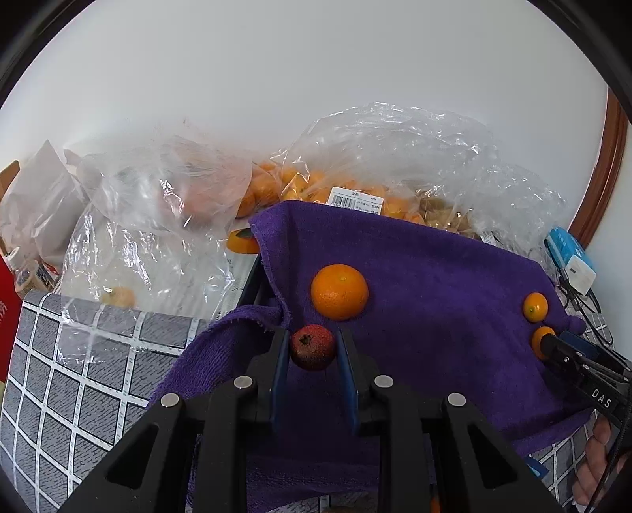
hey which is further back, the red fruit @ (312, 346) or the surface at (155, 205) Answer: surface at (155, 205)
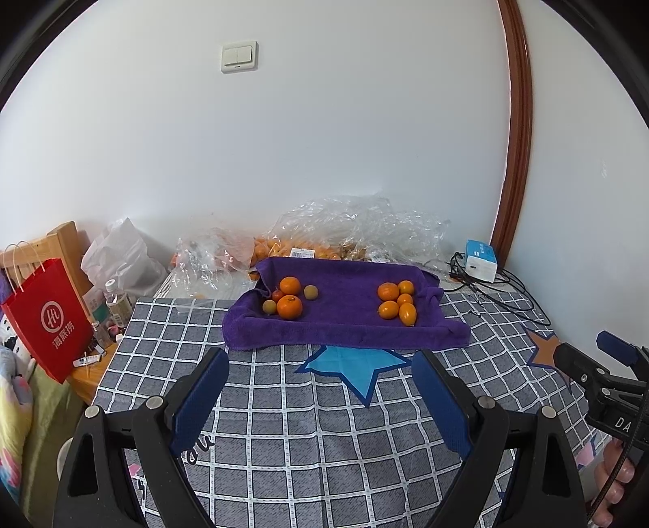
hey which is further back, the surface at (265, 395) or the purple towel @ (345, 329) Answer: purple towel @ (345, 329)
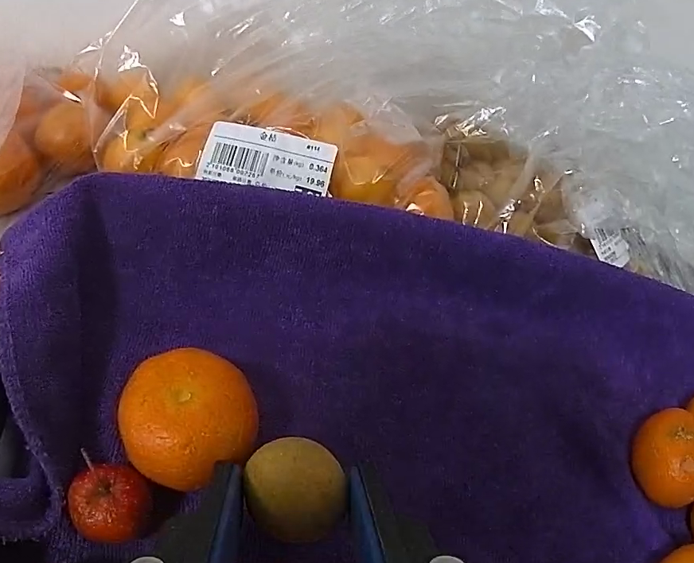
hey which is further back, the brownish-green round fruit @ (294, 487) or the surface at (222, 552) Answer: brownish-green round fruit @ (294, 487)
